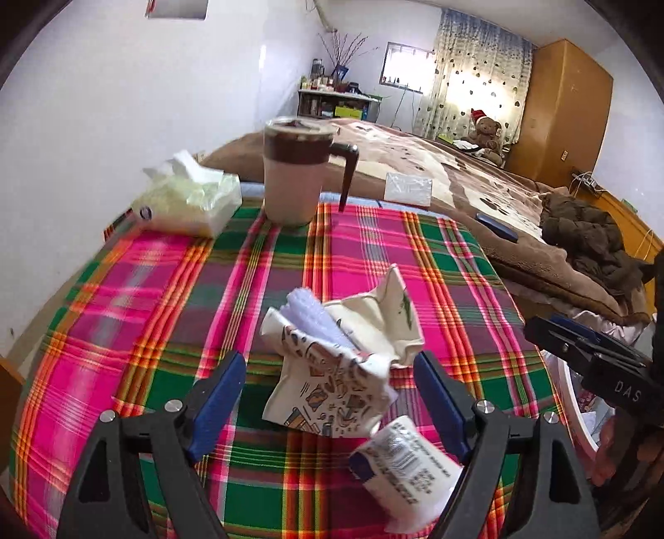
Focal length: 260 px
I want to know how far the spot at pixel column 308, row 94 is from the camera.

1.918 m

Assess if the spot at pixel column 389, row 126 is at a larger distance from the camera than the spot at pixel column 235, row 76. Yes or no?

yes

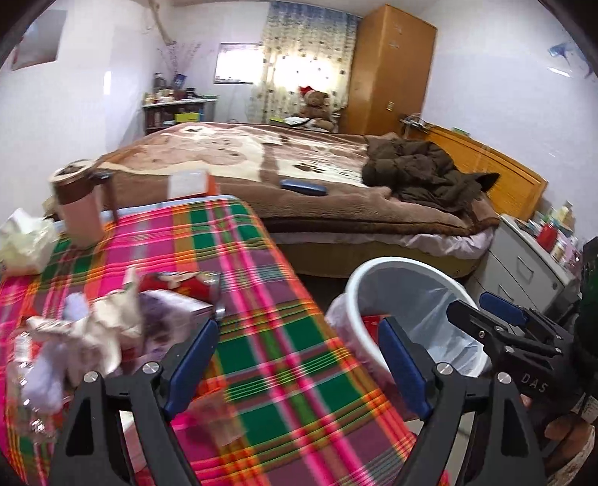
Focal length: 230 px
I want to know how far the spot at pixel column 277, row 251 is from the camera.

0.351 m

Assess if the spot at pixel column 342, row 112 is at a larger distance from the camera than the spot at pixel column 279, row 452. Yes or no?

yes

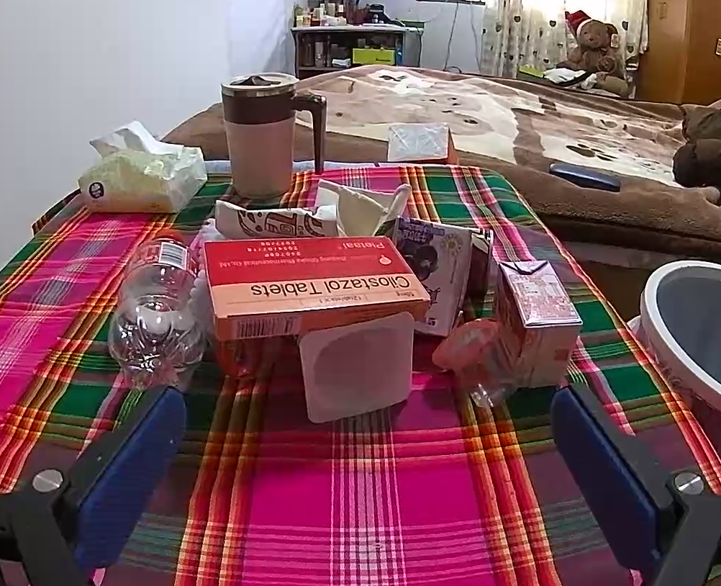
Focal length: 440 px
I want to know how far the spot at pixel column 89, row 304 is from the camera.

0.317 m

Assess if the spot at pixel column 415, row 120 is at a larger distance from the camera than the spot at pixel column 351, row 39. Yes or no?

no

